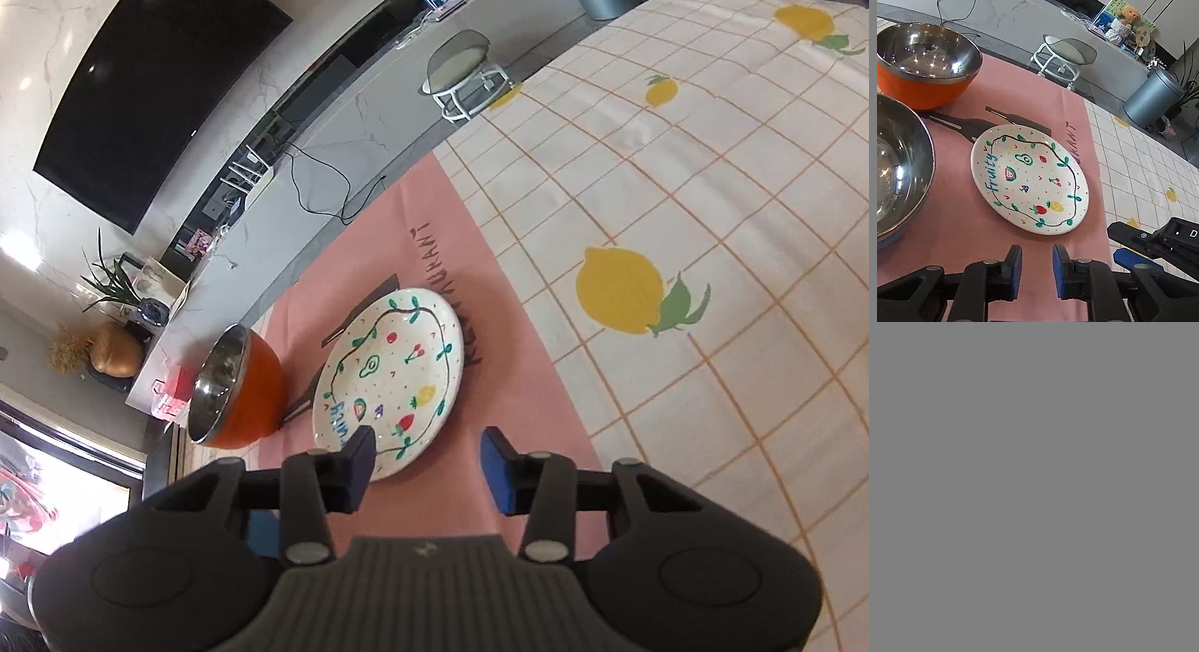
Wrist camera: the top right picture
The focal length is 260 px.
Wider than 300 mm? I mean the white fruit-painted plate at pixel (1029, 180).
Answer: No.
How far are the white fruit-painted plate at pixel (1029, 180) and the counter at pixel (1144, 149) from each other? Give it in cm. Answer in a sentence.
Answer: As the crow flies, the white fruit-painted plate at pixel (1029, 180) to the counter at pixel (1144, 149) is 33.6 cm.
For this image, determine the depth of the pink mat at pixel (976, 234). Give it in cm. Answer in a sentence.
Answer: The distance between the lens and the pink mat at pixel (976, 234) is 23.6 cm.
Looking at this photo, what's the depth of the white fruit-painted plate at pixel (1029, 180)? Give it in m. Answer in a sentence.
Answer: Along the camera's viewing axis, the white fruit-painted plate at pixel (1029, 180) is 0.296 m out.
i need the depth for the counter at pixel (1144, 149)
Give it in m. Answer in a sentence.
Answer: The camera sees the counter at pixel (1144, 149) at a depth of 0.525 m.
